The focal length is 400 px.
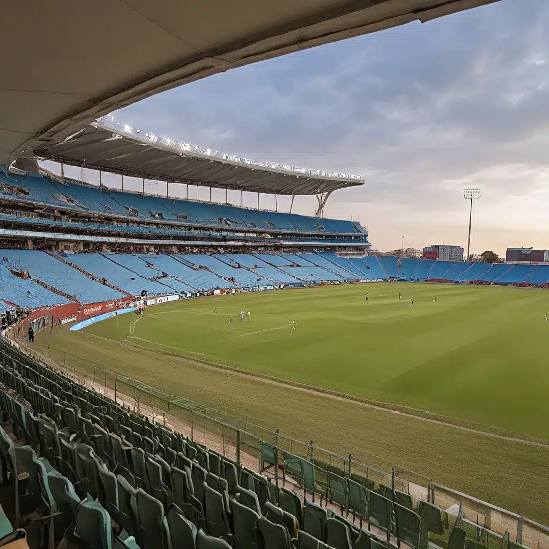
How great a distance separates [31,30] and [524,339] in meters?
29.2

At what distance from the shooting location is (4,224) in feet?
144

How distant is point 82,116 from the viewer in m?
7.75

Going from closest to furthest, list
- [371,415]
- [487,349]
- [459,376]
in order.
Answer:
1. [371,415]
2. [459,376]
3. [487,349]

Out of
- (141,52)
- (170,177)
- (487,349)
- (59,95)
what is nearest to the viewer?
(141,52)

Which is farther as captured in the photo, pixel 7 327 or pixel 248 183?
pixel 248 183

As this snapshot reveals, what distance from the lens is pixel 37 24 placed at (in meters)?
4.66

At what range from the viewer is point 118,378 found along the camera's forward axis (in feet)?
42.1

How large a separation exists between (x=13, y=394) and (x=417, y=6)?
11496mm

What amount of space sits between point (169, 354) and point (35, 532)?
57.1 feet

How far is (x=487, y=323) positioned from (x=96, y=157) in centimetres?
4822

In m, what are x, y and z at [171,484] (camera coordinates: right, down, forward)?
(-1.50, 3.05, 5.75)

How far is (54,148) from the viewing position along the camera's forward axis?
4281 centimetres

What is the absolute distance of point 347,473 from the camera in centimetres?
826

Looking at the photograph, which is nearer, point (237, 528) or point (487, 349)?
point (237, 528)

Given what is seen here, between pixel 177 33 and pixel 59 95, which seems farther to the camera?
pixel 59 95

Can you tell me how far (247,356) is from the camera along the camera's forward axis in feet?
69.8

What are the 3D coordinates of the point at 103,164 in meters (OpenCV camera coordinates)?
(-24.07, -15.53, 55.75)

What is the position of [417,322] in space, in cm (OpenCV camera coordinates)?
(1153, 387, 3191)

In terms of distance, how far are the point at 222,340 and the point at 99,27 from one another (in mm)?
21594

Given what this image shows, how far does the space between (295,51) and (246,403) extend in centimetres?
1172

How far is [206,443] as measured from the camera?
10484 millimetres

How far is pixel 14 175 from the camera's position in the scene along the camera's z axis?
1909 inches
